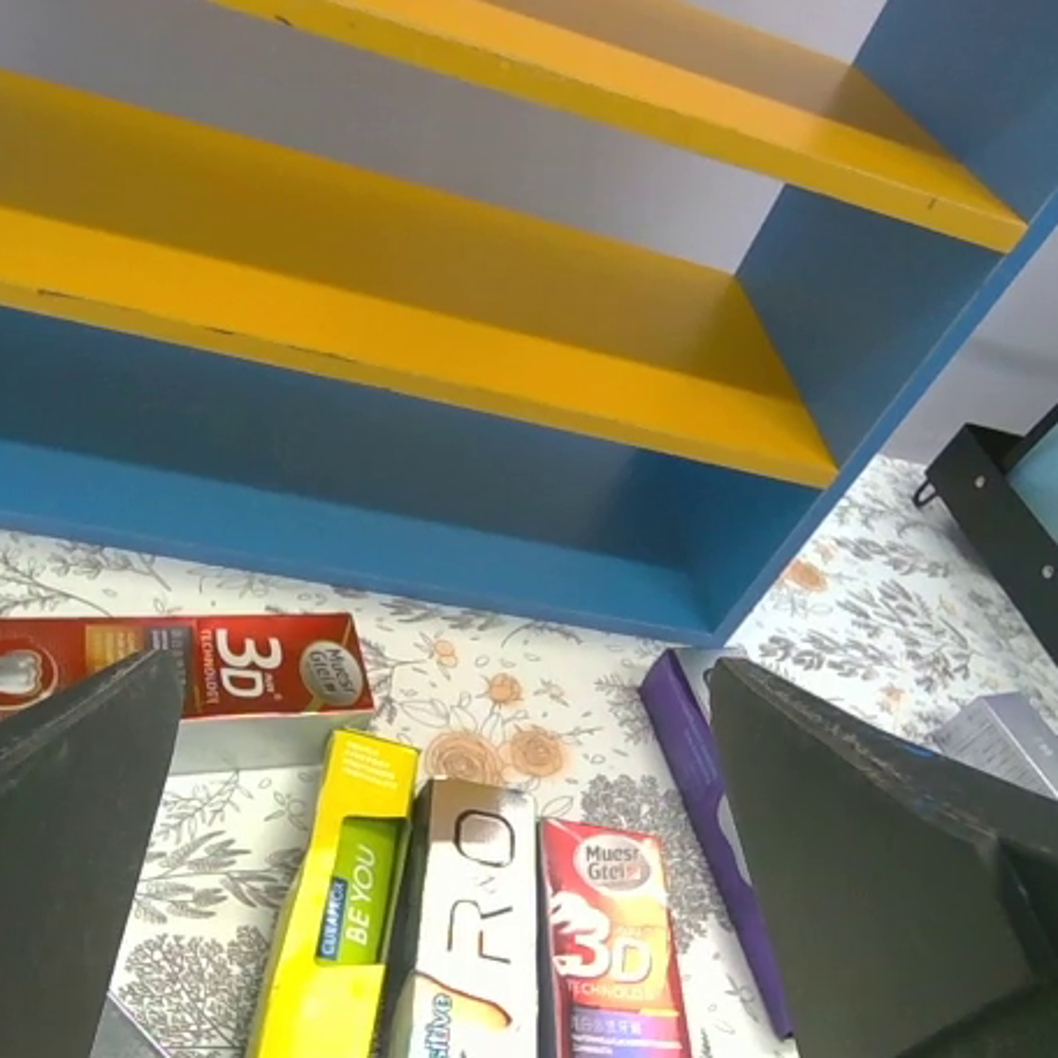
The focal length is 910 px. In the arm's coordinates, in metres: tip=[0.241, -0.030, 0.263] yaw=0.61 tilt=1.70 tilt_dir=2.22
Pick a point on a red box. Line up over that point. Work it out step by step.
Red box: pixel (616, 1056)
Where the gripper would land: below the picture
Gap right in the picture ≈ 0.129 m
Gap up in the picture ≈ 0.020 m
Picture right, in the arm's axes = (cos(yaw), sin(yaw)) = (cos(0.61), sin(0.61)) = (0.820, 0.573)
Picture up, in the arm's axes = (-sin(yaw), cos(yaw)) = (-0.573, 0.820)
Move = gap right × picture right + gap up × picture up = 0.129 × (0.820, 0.573) + 0.020 × (-0.573, 0.820) = (0.094, 0.090) m
New position = tip + move = (0.241, -0.030) + (0.094, 0.090) = (0.335, 0.060) m
Length of the move = √(0.094² + 0.090²) = 0.130 m
Lined up to begin with (within 0.02 m)? 0.130 ≥ 0.02, so no
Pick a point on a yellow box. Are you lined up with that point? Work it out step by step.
Yellow box: pixel (316, 1008)
Where the gripper would land: below the picture
Gap right in the picture ≈ 0.022 m
Gap up in the picture ≈ 0.028 m
Picture right, in the arm's axes = (cos(yaw), sin(yaw)) = (cos(0.61), sin(0.61)) = (0.820, 0.573)
Picture up, in the arm's axes = (-sin(yaw), cos(yaw)) = (-0.573, 0.820)
Move = gap right × picture right + gap up × picture up = 0.022 × (0.820, 0.573) + 0.028 × (-0.573, 0.820) = (0.002, 0.036) m
New position = tip + move = (0.241, -0.030) + (0.002, 0.036) = (0.243, 0.006) m
Length of the move = √(0.002² + 0.036²) = 0.036 m
Lined up (within 0.02 m)? 0.036 ≥ 0.02, so no
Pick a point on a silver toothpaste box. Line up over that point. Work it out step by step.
Silver toothpaste box: pixel (460, 973)
Where the gripper would land: below the picture
Gap right in the picture ≈ 0.071 m
Gap up in the picture ≈ 0.043 m
Picture right, in the arm's axes = (cos(yaw), sin(yaw)) = (cos(0.61), sin(0.61)) = (0.820, 0.573)
Picture up, in the arm's axes = (-sin(yaw), cos(yaw)) = (-0.573, 0.820)
Move = gap right × picture right + gap up × picture up = 0.071 × (0.820, 0.573) + 0.043 × (-0.573, 0.820) = (0.034, 0.076) m
New position = tip + move = (0.241, -0.030) + (0.034, 0.076) = (0.275, 0.046) m
Length of the move = √(0.034² + 0.076²) = 0.083 m
Lined up to begin with (within 0.02 m)? 0.083 ≥ 0.02, so no
